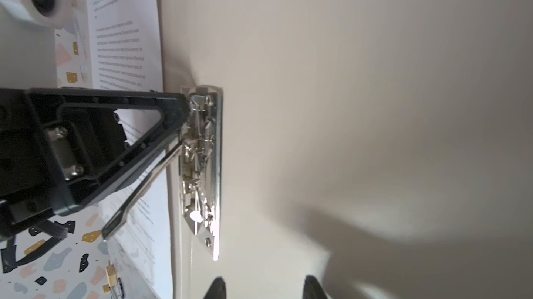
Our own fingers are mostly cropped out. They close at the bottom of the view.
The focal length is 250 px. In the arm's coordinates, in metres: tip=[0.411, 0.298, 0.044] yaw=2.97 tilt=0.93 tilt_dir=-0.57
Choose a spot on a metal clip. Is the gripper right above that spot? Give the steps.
Metal clip: at (199, 160)
Where the gripper would land: (296, 269)
Error right in the image ~ -0.075 m
Error up in the image ~ 0.034 m
Image right, in the arm's axes = (cos(yaw), sin(yaw)) = (cos(2.97), sin(2.97)) = (-0.985, 0.171)
Image up, in the arm's axes = (-sin(yaw), cos(yaw)) = (-0.171, -0.985)
Move = error right * image right + error up * image up = -0.075 * (-0.985, 0.171) + 0.034 * (-0.171, -0.985) = (0.068, -0.046) m
Target = tip + move = (0.411, 0.298) + (0.068, -0.046) = (0.479, 0.252) m
Length of the move = sqrt(0.068**2 + (-0.046)**2) = 0.082 m
Lined up (within 0.02 m)? 0.082 >= 0.02, so no
